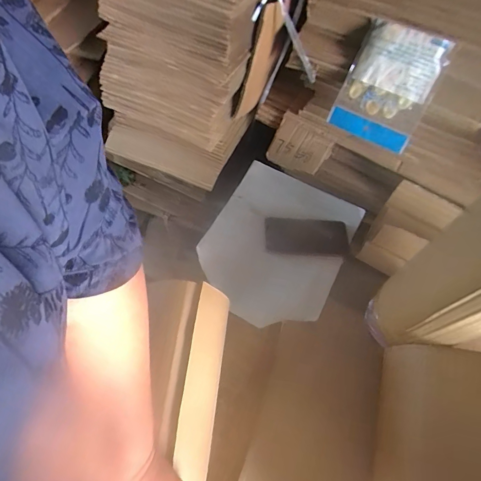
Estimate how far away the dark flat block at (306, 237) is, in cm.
70.5
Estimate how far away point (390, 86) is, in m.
0.559
